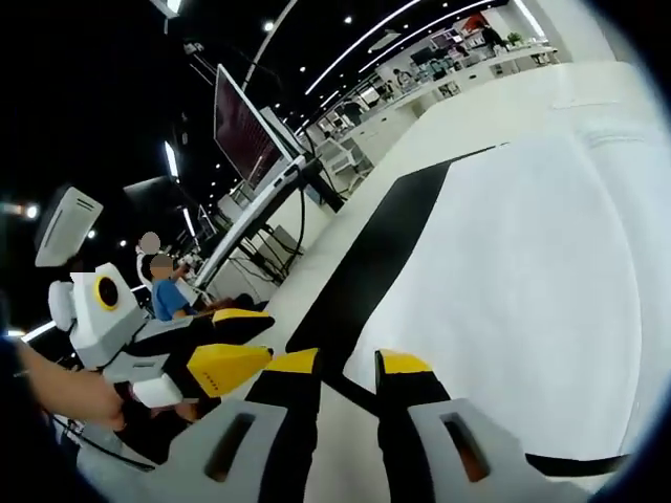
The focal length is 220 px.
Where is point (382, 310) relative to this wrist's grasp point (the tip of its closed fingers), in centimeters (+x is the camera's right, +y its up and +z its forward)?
(2.6, 1.8, 4.8)

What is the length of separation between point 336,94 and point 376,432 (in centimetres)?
615.1

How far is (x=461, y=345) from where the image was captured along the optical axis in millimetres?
106

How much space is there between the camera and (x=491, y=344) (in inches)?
3.64

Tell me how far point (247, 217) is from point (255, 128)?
0.16m

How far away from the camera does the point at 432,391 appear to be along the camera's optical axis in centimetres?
7.7

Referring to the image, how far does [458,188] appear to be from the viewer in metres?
0.22

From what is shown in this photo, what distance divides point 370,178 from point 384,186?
108 mm

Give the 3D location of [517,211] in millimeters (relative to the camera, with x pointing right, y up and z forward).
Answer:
(137, 36, 134)

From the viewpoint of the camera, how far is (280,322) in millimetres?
286

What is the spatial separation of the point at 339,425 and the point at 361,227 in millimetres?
259

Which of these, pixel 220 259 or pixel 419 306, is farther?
pixel 220 259

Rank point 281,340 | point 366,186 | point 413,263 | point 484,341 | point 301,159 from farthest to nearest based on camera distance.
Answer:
point 366,186
point 301,159
point 281,340
point 413,263
point 484,341

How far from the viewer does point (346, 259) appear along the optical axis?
28.3 centimetres

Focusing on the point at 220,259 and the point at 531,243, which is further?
the point at 220,259

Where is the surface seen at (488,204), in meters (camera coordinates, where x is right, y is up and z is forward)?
(0.129, 0.046, 0.165)

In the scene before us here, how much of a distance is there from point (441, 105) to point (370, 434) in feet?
3.10

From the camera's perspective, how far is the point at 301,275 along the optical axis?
0.35 m

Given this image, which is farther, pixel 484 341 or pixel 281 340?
pixel 281 340

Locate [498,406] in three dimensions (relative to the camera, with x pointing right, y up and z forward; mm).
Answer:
(72, -70, 66)

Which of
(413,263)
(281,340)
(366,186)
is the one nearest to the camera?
(413,263)

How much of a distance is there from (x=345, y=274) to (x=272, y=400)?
7.90 inches

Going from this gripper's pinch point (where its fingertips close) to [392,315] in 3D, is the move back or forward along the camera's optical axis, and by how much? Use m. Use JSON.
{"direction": "forward", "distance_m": 0.036}

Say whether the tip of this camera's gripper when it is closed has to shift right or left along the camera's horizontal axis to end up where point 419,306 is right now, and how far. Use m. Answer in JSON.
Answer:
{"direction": "right", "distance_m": 0.050}

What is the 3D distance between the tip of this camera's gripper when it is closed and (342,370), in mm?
40

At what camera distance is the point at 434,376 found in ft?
0.29

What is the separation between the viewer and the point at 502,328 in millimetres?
93
